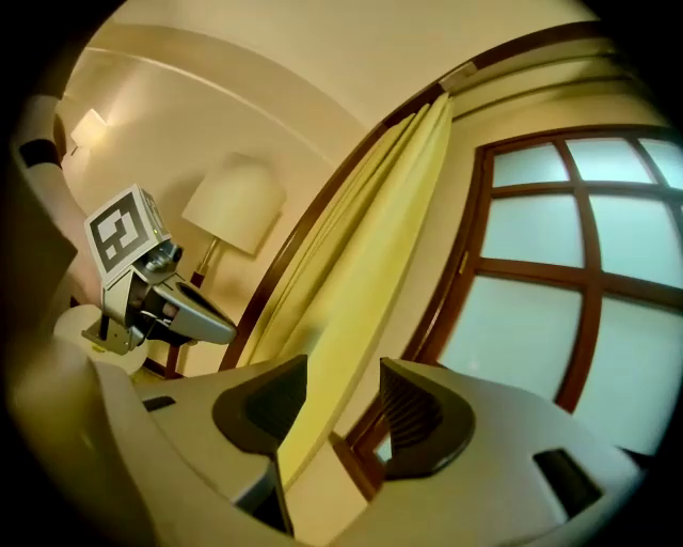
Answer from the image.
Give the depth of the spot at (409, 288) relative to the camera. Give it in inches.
17
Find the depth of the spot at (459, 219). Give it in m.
0.40
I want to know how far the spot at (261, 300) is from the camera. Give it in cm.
53
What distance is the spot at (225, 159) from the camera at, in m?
0.55
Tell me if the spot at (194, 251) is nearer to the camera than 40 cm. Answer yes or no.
no
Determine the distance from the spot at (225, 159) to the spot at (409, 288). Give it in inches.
37
